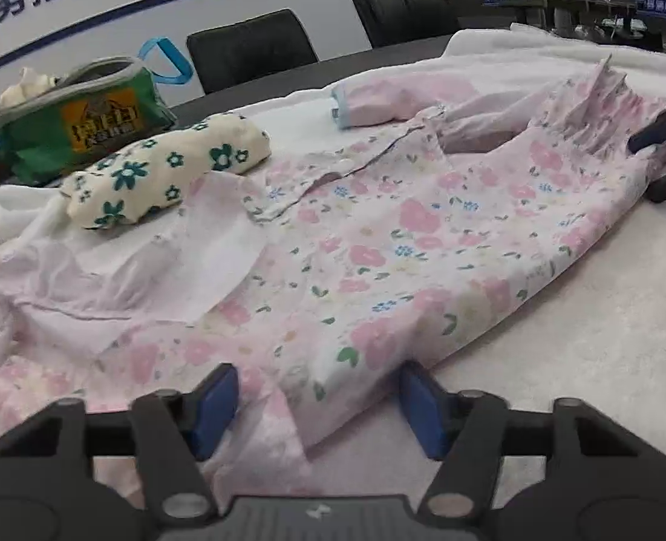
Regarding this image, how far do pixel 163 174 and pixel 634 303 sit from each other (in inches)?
13.41

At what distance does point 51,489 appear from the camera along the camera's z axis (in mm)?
55

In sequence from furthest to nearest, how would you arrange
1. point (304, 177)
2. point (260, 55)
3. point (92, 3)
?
point (92, 3) > point (260, 55) > point (304, 177)

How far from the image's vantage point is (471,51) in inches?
29.14

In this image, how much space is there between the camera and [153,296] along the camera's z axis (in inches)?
8.70

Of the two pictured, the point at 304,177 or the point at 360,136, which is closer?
the point at 304,177

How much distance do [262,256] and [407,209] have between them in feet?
0.27

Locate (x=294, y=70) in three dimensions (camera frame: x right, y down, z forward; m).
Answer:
(-0.093, -0.489, 1.028)

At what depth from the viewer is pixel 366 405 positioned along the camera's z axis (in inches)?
5.88

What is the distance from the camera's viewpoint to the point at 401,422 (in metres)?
0.15

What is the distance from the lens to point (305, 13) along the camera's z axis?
2476 millimetres

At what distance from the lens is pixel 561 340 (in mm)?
165

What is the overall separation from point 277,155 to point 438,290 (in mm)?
297

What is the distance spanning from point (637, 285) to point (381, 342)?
0.437ft

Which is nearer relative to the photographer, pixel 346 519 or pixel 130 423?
pixel 346 519

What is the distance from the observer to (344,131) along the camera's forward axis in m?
0.46

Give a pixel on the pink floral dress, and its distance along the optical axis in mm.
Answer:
[380,246], 216 mm

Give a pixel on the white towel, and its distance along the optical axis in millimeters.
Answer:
(622, 325), 162 millimeters

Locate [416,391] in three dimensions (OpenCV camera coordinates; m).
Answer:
(0.024, 0.034, 0.124)
